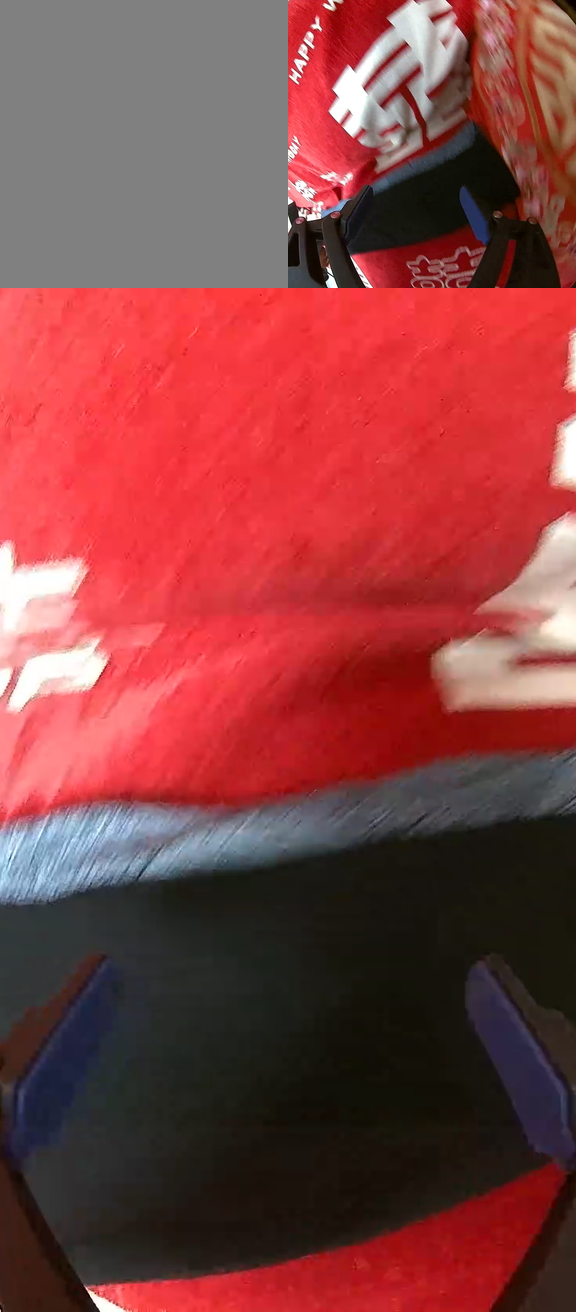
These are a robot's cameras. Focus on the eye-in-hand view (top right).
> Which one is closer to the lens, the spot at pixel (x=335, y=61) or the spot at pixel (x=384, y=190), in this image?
The closer one is the spot at pixel (x=335, y=61).
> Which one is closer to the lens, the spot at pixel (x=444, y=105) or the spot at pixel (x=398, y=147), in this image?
The closer one is the spot at pixel (x=444, y=105).
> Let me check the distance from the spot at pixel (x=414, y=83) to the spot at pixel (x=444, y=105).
It comes to 7.5 cm.
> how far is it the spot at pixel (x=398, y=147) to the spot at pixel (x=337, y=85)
Roughly 21.0 cm in a straight line.
